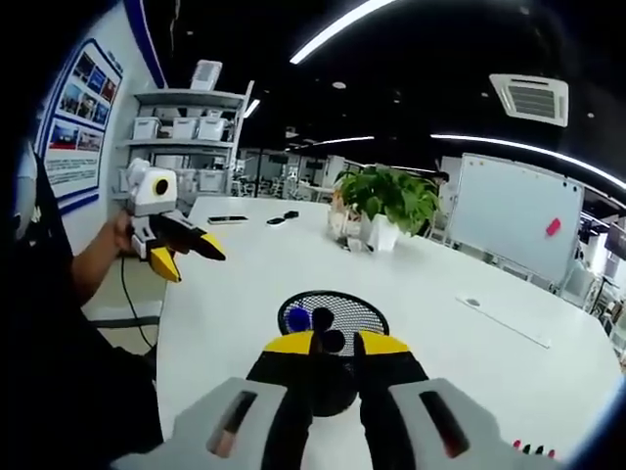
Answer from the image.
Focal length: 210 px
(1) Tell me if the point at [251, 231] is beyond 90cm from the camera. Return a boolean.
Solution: false
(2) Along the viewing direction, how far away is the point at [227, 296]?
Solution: 30.9cm
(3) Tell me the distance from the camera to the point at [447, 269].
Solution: 64.2cm
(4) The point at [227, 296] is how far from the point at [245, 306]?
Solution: 4.3cm
